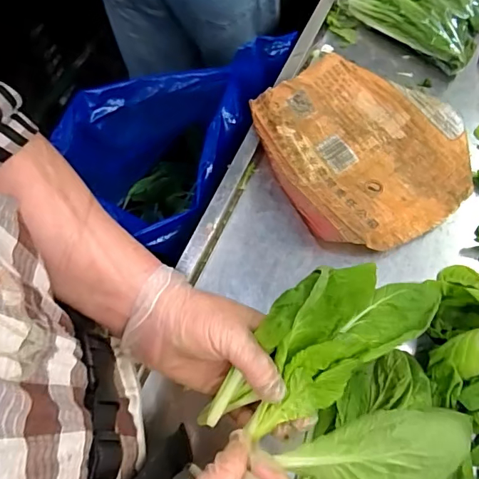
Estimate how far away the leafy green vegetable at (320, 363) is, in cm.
35.1
